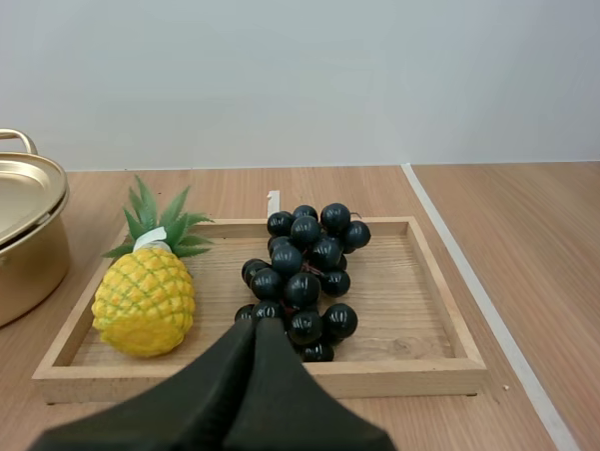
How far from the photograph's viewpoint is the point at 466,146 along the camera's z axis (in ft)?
1.571

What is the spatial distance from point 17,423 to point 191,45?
35.3cm

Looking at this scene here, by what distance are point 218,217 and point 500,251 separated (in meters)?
0.271

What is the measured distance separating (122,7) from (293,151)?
0.746 ft

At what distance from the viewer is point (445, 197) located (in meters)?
0.424

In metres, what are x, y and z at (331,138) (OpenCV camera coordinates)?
(0.038, -0.104, 0.466)

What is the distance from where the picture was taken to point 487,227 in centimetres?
37.7

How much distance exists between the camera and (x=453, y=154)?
1.588 feet

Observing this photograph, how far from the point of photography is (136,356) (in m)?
0.247

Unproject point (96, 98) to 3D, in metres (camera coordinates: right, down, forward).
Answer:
(-0.226, -0.141, 0.428)

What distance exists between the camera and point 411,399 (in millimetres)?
230

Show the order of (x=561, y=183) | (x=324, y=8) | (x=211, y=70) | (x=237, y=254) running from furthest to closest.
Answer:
(x=561, y=183), (x=211, y=70), (x=324, y=8), (x=237, y=254)

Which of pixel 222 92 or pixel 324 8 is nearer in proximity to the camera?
pixel 324 8

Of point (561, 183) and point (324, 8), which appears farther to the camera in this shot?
point (561, 183)

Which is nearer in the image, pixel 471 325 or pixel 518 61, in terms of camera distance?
pixel 471 325

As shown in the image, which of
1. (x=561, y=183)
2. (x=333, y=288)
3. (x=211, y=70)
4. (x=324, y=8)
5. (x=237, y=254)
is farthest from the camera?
(x=561, y=183)

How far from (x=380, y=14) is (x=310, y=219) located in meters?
0.251

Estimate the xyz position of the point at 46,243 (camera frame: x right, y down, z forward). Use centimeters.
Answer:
(-18.6, 1.3, 28.2)

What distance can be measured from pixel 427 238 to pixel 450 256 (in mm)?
29

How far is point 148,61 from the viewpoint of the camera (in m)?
0.408

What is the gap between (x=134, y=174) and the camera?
1.553 feet

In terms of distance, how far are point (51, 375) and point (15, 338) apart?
7.7cm

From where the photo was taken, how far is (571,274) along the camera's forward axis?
0.320 m
